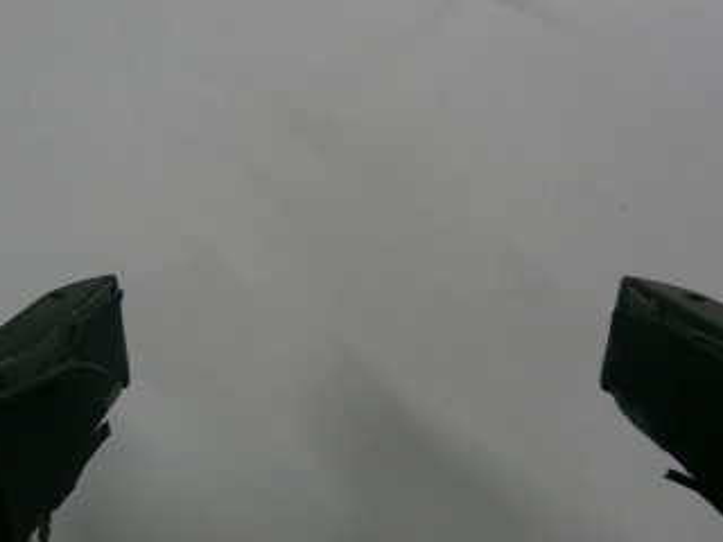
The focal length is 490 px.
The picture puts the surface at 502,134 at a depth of 0.201m.
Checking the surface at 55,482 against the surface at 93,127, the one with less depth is the surface at 55,482.
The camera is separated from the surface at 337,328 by 0.160m.
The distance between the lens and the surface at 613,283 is 0.177m.
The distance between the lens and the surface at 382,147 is 0.193m.
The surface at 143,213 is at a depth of 0.170m.
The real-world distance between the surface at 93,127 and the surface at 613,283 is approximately 0.201m.
